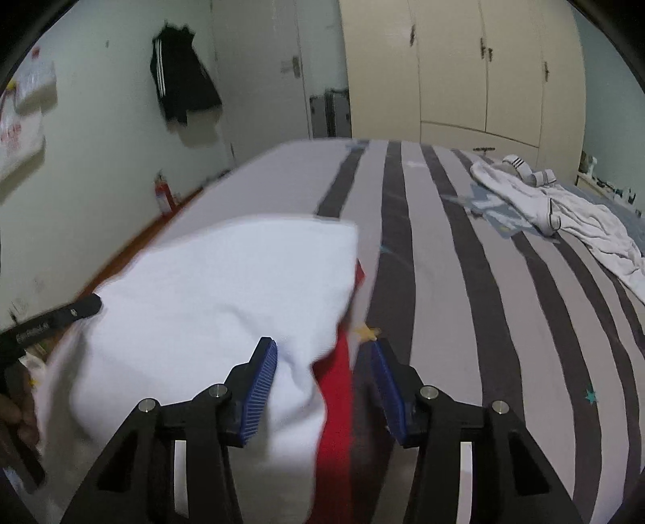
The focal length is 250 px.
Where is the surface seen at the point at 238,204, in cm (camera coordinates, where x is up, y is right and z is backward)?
(12.5, -14.3, -39.2)

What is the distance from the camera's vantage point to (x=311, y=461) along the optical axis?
0.092 metres

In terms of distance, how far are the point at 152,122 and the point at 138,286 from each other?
1760mm

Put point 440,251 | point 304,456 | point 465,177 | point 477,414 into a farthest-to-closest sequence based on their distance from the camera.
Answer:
point 465,177 > point 440,251 > point 304,456 > point 477,414

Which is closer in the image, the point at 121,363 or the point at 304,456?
the point at 304,456

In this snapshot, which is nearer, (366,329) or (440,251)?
(366,329)

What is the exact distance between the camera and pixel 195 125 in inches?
59.12

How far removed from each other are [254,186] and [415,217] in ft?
1.016

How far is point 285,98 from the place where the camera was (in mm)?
1513

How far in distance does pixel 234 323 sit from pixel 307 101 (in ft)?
6.256

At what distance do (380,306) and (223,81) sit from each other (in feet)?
7.468

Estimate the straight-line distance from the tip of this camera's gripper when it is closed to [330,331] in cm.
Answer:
0.9

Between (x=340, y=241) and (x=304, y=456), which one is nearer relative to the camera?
(x=304, y=456)

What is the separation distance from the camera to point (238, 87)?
149.4cm

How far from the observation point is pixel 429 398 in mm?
70

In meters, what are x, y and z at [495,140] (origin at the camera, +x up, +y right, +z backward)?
(0.755, 0.945, -0.952)

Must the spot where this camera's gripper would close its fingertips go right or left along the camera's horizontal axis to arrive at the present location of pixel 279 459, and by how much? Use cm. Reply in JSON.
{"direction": "left", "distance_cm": 2.1}

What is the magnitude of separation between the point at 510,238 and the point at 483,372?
0.224 meters

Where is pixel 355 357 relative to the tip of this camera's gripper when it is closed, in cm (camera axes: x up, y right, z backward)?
(-1.8, 2.2, -3.6)

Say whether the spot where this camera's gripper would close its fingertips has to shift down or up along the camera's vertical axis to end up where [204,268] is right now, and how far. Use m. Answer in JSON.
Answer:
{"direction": "up", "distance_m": 0.044}

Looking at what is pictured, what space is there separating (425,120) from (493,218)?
106.8 centimetres

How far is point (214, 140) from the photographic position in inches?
68.44

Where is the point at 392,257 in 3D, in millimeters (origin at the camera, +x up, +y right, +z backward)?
(22, 72, -249)

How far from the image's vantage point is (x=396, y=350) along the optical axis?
16.7 cm

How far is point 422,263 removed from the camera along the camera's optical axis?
237mm

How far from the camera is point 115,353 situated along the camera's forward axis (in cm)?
12.7

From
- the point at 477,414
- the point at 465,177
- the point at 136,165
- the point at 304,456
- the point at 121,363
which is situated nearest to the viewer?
the point at 477,414
